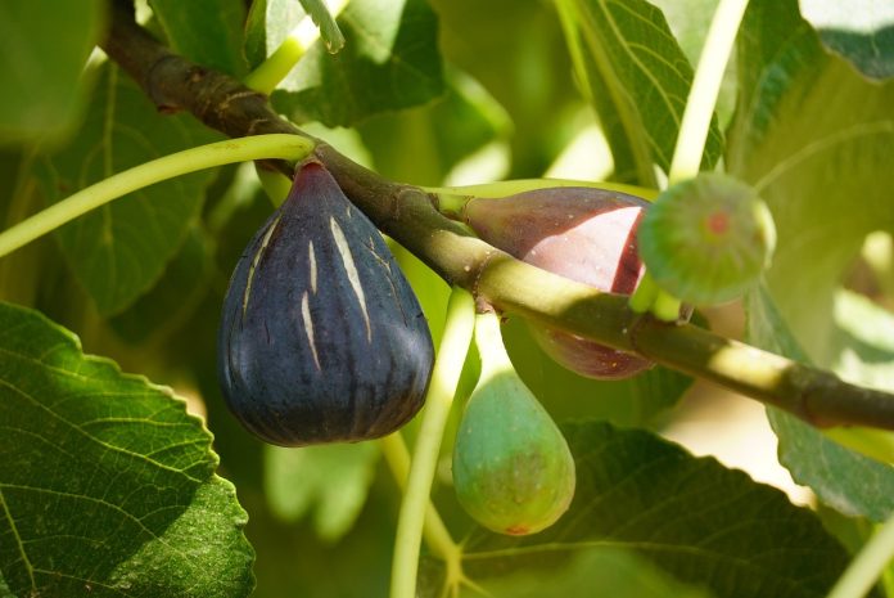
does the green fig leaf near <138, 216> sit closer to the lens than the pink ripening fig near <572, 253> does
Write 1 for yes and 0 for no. 0
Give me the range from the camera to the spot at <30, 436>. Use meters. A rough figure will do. 0.47
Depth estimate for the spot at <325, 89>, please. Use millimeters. 589
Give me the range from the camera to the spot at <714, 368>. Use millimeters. 370
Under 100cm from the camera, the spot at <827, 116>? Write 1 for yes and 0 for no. 1
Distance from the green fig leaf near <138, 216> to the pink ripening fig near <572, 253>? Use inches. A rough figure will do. 9
